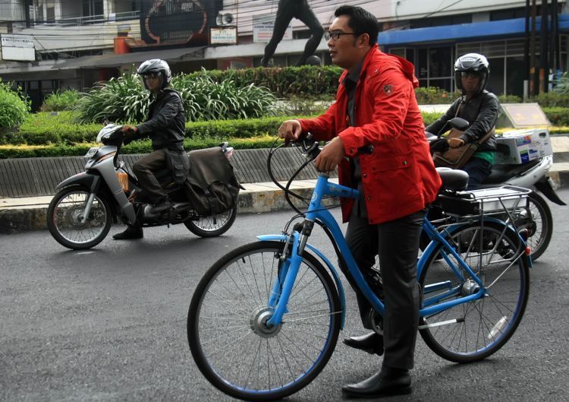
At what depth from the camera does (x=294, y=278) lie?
3.23 m

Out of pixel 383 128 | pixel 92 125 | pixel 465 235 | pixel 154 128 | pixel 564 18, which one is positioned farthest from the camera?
pixel 564 18

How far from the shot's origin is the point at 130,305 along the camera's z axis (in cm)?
503

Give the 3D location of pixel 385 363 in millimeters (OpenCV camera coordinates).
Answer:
(455, 736, 3428)

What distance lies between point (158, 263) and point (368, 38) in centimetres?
363

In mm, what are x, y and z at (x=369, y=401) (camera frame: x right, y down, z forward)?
(384, 901, 3404)

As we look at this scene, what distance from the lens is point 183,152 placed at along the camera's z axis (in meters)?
7.58

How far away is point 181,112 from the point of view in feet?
24.6

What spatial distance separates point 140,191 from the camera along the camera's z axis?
7.40m

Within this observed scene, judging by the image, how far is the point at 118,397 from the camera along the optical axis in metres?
3.40

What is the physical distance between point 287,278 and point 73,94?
21168mm

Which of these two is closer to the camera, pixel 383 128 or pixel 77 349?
pixel 383 128

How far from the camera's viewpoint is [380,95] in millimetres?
3186

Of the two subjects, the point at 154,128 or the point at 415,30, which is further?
the point at 415,30

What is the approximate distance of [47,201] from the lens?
28.0ft

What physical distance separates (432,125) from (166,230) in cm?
333

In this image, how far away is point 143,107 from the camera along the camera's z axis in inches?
510

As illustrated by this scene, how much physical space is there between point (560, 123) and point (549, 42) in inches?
650

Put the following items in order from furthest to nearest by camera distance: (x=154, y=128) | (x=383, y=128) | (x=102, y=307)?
(x=154, y=128) > (x=102, y=307) > (x=383, y=128)

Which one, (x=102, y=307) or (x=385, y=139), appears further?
(x=102, y=307)

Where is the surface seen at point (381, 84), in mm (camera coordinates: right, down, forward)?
(412, -491, 3197)

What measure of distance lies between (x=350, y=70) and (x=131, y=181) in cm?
447

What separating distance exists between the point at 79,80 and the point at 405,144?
49.7 m
